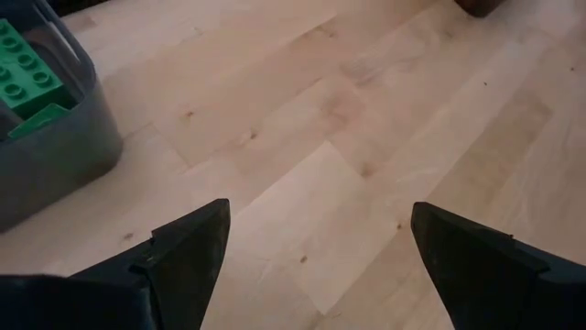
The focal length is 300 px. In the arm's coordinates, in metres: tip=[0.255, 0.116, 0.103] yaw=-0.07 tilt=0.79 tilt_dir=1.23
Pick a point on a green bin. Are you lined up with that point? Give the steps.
Green bin: at (50, 147)
Spot straight below the gripper: (269, 256)
Gap right in the picture ≈ -0.119 m
Gap up in the picture ≈ 0.040 m
Picture right, in the arm's axes = (cos(yaw), sin(yaw)) = (cos(-0.07), sin(-0.07)) = (0.998, -0.070)
Picture up, in the arm's axes = (-sin(yaw), cos(yaw)) = (0.070, 0.998)
Move = gap right × picture right + gap up × picture up = -0.119 × (0.998, -0.070) + 0.040 × (0.070, 0.998) = (-0.116, 0.048) m
Target = tip + move = (0.255, 0.116) + (-0.116, 0.048) = (0.139, 0.164) m
Distance to move = √((-0.116)² + 0.048²) = 0.126 m
Lined up (within 0.02 m)? 0.126 ≥ 0.02, so no
